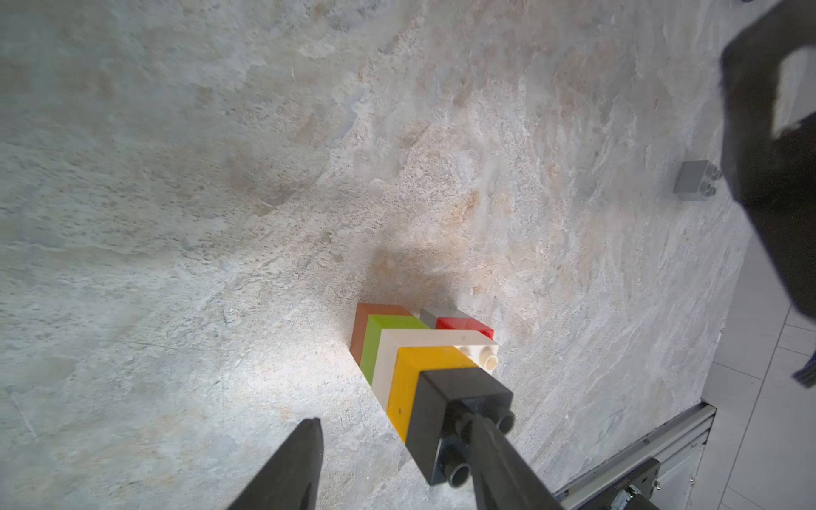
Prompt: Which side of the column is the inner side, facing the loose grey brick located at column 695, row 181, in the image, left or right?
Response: right

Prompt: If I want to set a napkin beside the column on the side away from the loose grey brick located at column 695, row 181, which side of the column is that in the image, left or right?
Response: left

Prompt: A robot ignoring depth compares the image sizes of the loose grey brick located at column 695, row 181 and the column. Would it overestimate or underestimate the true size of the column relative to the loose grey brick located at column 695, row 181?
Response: overestimate

